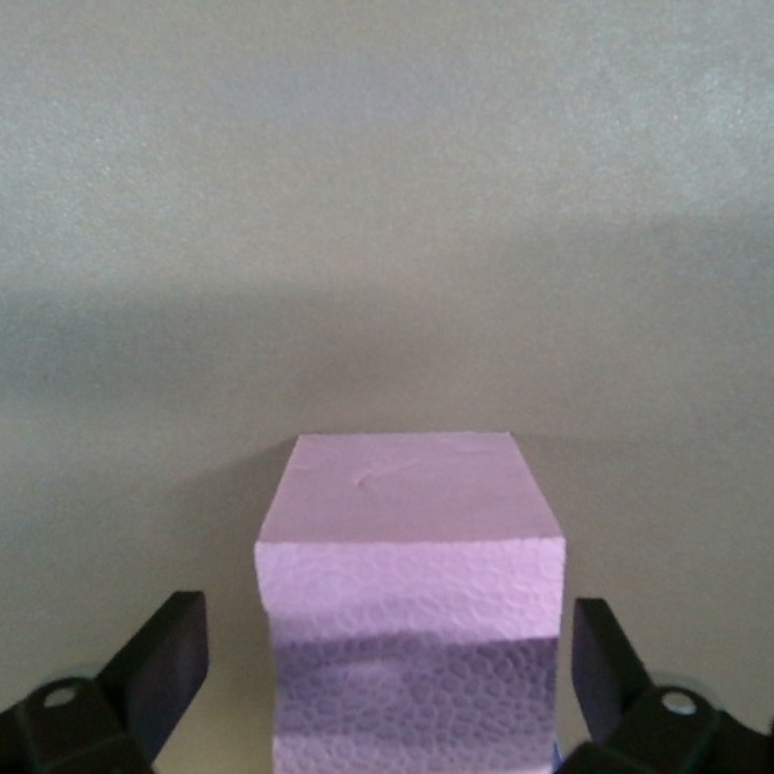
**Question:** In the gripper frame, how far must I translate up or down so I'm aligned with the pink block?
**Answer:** Up by 3.6 centimetres.

